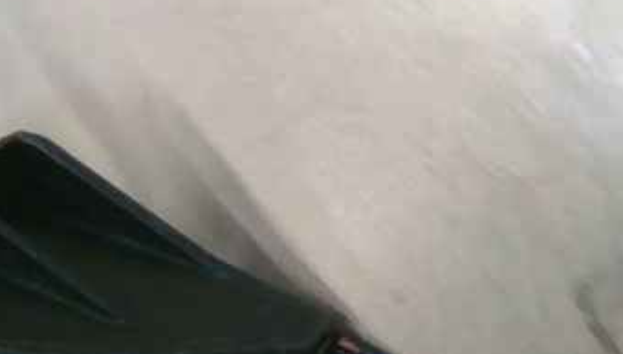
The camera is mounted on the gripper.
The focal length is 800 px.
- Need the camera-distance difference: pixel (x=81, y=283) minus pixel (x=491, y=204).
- Approximately 2.7cm
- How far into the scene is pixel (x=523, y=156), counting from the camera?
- Approximately 11.2cm
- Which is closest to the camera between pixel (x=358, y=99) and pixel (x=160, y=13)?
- Pixel (x=358, y=99)
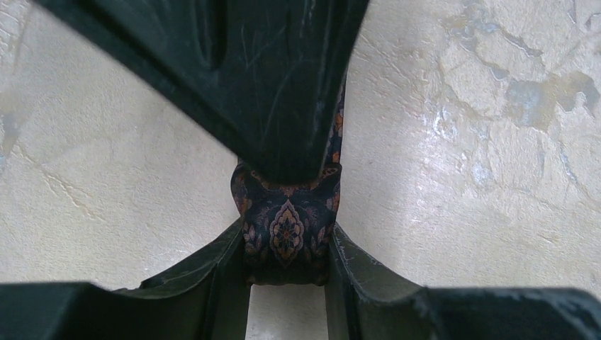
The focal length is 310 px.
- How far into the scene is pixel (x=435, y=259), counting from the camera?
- Approximately 15.4cm
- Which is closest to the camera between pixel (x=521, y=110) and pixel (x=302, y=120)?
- Pixel (x=302, y=120)
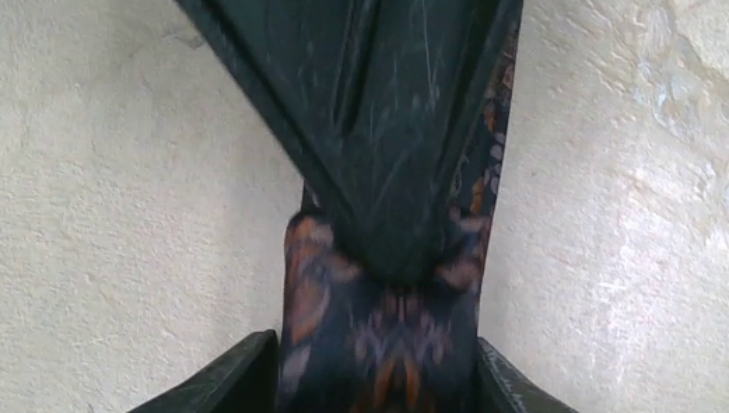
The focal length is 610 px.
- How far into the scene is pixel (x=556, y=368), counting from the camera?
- Approximately 15.1cm
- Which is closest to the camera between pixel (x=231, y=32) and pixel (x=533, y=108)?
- Pixel (x=231, y=32)
